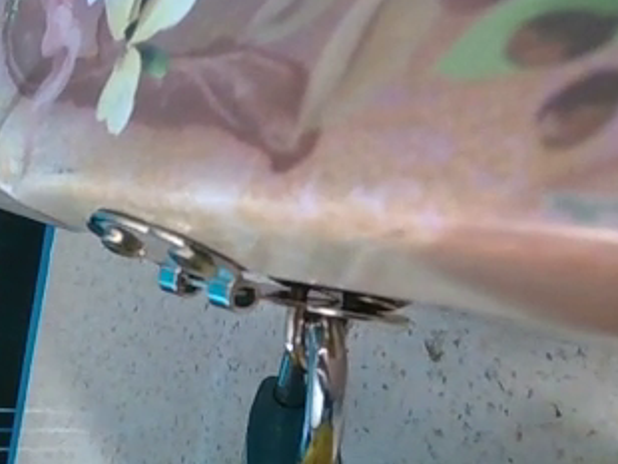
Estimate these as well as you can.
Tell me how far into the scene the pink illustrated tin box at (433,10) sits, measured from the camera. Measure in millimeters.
54 mm
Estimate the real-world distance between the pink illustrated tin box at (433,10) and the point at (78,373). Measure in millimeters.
478 mm
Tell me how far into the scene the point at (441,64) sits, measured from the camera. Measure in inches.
2.1 in
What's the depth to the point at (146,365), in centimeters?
39.0 cm
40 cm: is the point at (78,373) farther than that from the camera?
Yes
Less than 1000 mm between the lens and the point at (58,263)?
Yes
